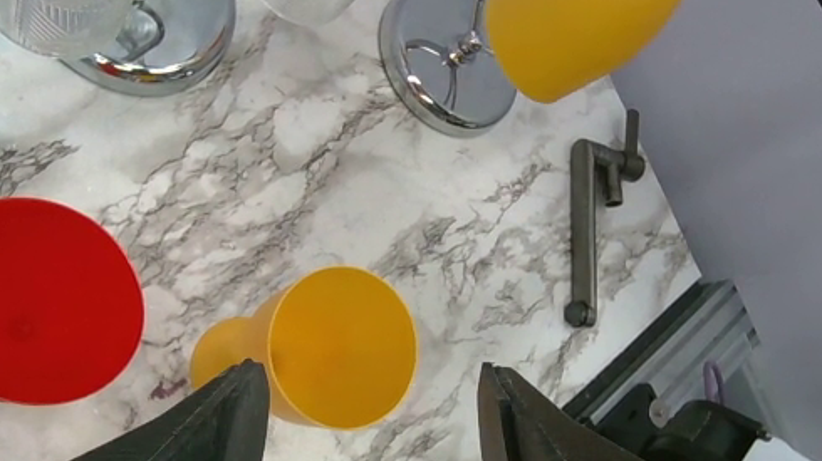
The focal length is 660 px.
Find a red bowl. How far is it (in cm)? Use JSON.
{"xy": [24, 294], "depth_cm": 29.4}
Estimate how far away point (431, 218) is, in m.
0.578
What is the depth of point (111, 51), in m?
0.438
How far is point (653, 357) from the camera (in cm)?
70.6
